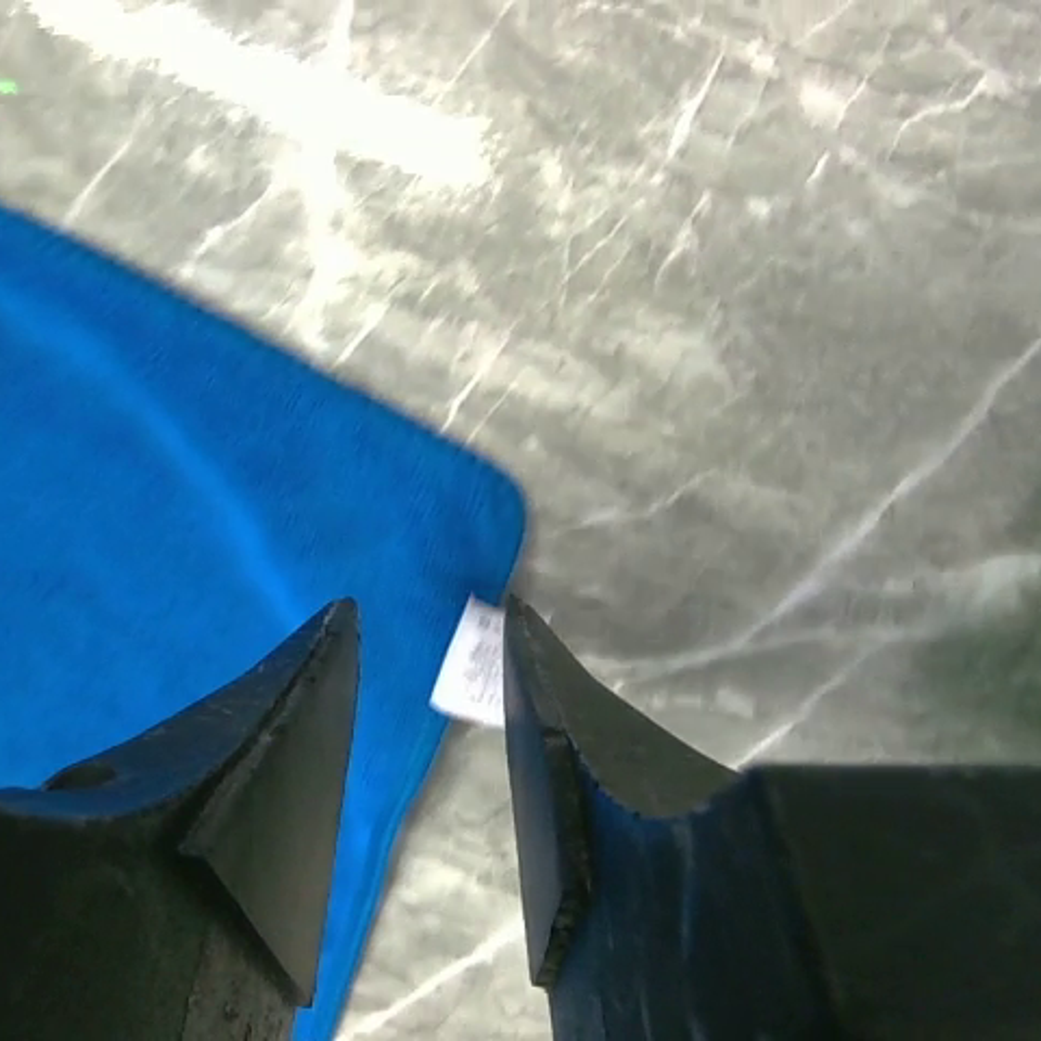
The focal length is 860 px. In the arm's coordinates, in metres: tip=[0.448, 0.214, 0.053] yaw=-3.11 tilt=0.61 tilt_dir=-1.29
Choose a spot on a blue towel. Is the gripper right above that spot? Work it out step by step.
Blue towel: at (46, 497)
Where the gripper would land: (460, 561)
Gap right in the image ~ -0.096 m
Gap up in the image ~ 0.010 m
Image right, in the arm's axes = (cos(yaw), sin(yaw)) = (cos(-3.11), sin(-3.11)) = (-1.000, -0.032)
Image up, in the arm's axes = (-sin(yaw), cos(yaw)) = (0.032, -1.000)
Move = gap right * image right + gap up * image up = -0.096 * (-1.000, -0.032) + 0.010 * (0.032, -1.000) = (0.096, -0.007) m
Goal = tip + move = (0.448, 0.214) + (0.096, -0.007) = (0.544, 0.207) m
Distance to move = sqrt(0.096**2 + (-0.007)**2) = 0.096 m
Lined up (within 0.02 m)? 0.096 >= 0.02, so no
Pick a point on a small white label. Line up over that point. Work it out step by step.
Small white label: at (467, 692)
Where the gripper would land: (460, 561)
Gap right in the image ~ 0.002 m
Gap up in the image ~ -0.027 m
Image right, in the arm's axes = (cos(yaw), sin(yaw)) = (cos(-3.11), sin(-3.11)) = (-1.000, -0.032)
Image up, in the arm's axes = (-sin(yaw), cos(yaw)) = (0.032, -1.000)
Move = gap right * image right + gap up * image up = 0.002 * (-1.000, -0.032) + (-0.027) * (0.032, -1.000) = (-0.003, 0.027) m
Goal = tip + move = (0.448, 0.214) + (-0.003, 0.027) = (0.445, 0.241) m
Distance to move = sqrt((-0.003)**2 + 0.027**2) = 0.027 m
Already lined up (within 0.02 m)? 0.027 >= 0.02, so no
